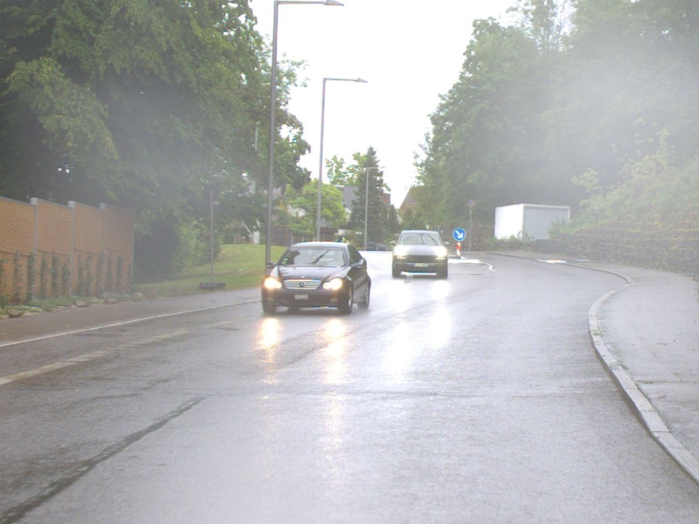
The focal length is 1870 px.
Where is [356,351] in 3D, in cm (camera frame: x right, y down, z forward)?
(9, 115, 2440)

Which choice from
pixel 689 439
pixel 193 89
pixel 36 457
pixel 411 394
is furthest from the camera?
pixel 193 89

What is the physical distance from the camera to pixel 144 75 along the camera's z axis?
37.6 metres

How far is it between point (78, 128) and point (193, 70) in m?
3.32

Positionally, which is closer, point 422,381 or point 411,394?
point 411,394

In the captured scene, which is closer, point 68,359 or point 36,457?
point 36,457

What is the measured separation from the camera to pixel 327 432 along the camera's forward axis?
14379 mm

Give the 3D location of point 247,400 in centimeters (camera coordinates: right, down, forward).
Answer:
(-94, 127, 1728)

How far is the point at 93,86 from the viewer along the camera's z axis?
1461 inches

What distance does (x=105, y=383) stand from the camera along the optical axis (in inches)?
734

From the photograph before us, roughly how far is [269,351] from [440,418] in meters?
9.07

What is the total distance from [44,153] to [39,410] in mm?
25183

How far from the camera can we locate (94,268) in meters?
36.6

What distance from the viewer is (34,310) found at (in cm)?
3083

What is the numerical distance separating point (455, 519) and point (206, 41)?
31.4 m

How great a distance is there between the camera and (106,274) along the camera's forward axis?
3750cm

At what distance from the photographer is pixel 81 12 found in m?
37.7

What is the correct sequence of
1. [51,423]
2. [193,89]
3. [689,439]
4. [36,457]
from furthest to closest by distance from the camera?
[193,89] > [51,423] > [689,439] > [36,457]

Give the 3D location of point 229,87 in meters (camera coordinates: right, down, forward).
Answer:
(-2.59, -3.73, 40.39)

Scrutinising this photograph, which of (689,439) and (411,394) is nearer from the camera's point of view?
(689,439)

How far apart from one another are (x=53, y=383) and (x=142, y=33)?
20460 mm

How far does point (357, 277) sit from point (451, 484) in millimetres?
25088

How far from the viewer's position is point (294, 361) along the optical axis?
72.6 ft
